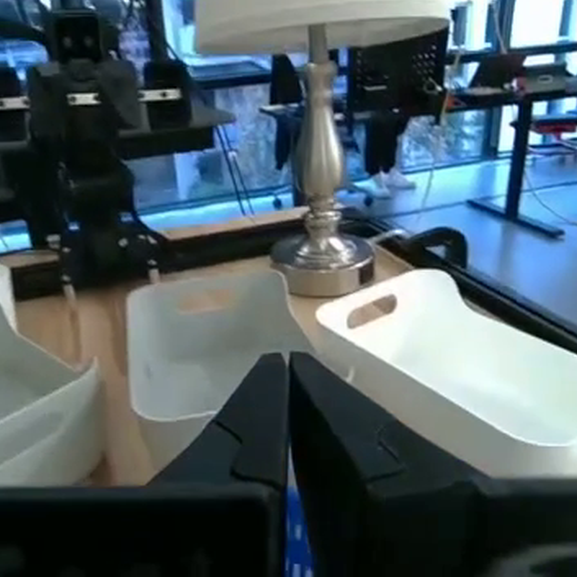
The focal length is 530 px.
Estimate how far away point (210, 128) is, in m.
1.023
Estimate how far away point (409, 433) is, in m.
0.070
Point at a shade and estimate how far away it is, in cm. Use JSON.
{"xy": [252, 20], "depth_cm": 44.8}
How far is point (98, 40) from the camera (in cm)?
48.9
